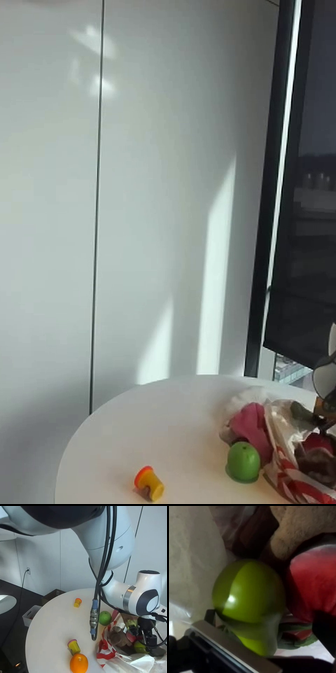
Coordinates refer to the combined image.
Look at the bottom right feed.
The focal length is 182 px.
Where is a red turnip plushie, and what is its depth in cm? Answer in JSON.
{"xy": [334, 579], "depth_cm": 12.6}
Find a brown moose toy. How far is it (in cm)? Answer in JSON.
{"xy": [309, 522], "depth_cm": 12.4}
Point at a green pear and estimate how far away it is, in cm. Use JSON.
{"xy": [248, 592], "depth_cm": 13.0}
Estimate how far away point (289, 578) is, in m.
0.145
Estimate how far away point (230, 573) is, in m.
0.139
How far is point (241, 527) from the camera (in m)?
0.179
